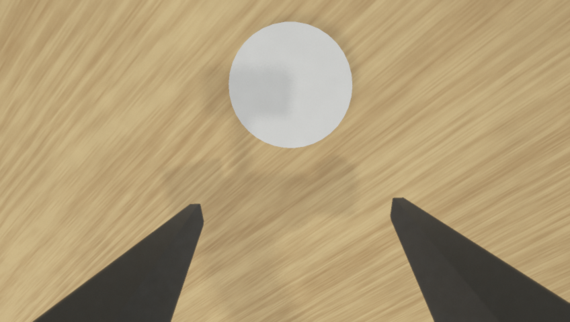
Between pixel <254, 268> and the coaster @ <290, 84>, the one lying at greater depth is pixel <254, 268>.
Straight-line distance, pixel <380, 261> to pixel <254, 268>: 12.6 centimeters.
The camera sees pixel <380, 261> at a depth of 27.6 centimeters.
When pixel <37, 162> and pixel <250, 13> are compared by camera distance, the farther is pixel <37, 162>.
In camera coordinates, pixel <461, 68> has a depth of 20.2 centimeters.
In the comparison between pixel <418, 51> and pixel <45, 284>, the closer to the camera is pixel <418, 51>.
